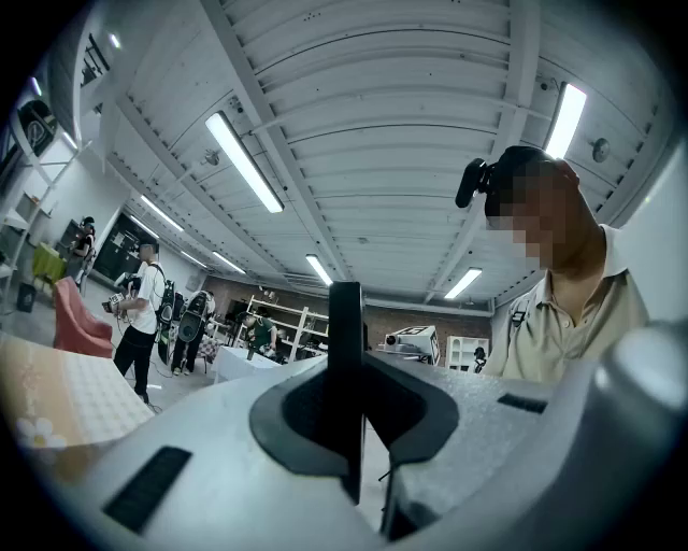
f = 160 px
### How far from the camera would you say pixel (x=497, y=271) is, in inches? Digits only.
94.2

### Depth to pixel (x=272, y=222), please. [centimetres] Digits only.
267.5

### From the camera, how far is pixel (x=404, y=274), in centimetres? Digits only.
334.7

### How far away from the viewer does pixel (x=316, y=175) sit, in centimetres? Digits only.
169.4

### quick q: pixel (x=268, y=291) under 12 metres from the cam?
Yes.

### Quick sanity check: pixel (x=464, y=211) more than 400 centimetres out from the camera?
No.

